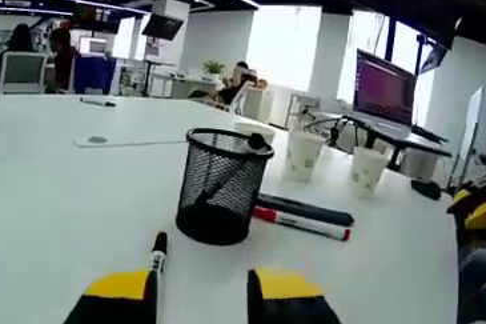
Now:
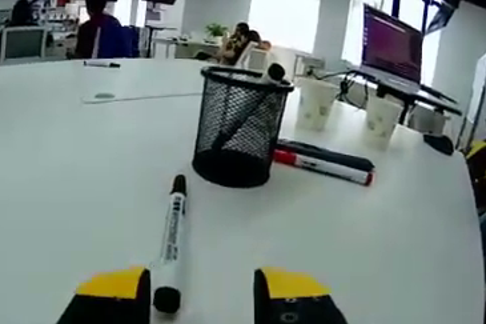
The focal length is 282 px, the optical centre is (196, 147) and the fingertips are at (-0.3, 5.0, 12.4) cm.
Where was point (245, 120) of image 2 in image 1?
[226, 182]
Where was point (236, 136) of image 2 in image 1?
[216, 196]
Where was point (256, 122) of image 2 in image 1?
[236, 183]
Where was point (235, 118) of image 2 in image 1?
[215, 179]
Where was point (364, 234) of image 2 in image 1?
[334, 290]
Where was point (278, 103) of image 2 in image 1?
[258, 168]
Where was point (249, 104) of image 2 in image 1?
[230, 167]
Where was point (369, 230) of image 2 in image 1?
[340, 286]
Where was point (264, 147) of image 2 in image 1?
[243, 208]
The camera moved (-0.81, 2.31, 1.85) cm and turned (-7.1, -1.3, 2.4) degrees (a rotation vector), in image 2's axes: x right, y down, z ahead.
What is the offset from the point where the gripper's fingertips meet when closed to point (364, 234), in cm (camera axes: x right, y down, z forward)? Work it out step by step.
Same point in image 1: (334, 290)
Lens distortion: noticeable, but triangulation still works here
With the camera's turn undone = (334, 290) rotated by (7.1, 1.3, -2.4) degrees = (340, 244)
Disparity in x = 340 − 364 = -24 px
Pixels from centre = 340 − 196 = 144 px
Depth = (focal length × move right − pixels from centre × move ahead) ÷ disparity = (282 × (-0.81) − 144 × 1.85) ÷ (-24) = (-228.42 − 266.4) ÷ (-24) = -494.82 ÷ (-24) = 20.6 cm
Right of the camera ≈ 14.6 cm
Down from the camera ≈ 7.5 cm
From the fingertips = (right, down, depth) − fingertips = (14.6, 7.5, 20.6) − (-0.3, 5.0, 12.4) = (14.9, 2.5, 8.2) cm
Would the fingertips close on that exact spot? no
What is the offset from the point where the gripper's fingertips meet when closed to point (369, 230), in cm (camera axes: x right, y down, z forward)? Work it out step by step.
Same point in image 1: (340, 286)
Lens distortion: too large to triangulate
Estimated depth ≈ 21.1 cm
Right of the camera ≈ 15.6 cm
Down from the camera ≈ 7.4 cm
From the fingertips = (right, down, depth) − fingertips = (15.6, 7.4, 21.1) − (-0.3, 5.0, 12.4) = (15.9, 2.4, 8.7) cm
Would the fingertips close on that exact spot? no
